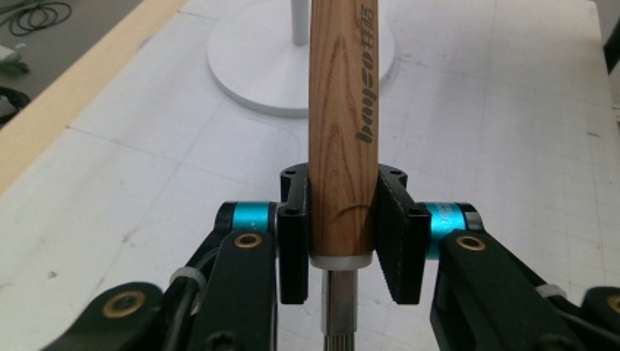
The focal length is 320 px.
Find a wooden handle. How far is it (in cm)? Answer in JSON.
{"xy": [342, 168], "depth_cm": 9.0}
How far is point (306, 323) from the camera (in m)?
0.22
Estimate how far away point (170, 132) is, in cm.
30.3
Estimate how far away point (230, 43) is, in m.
0.35
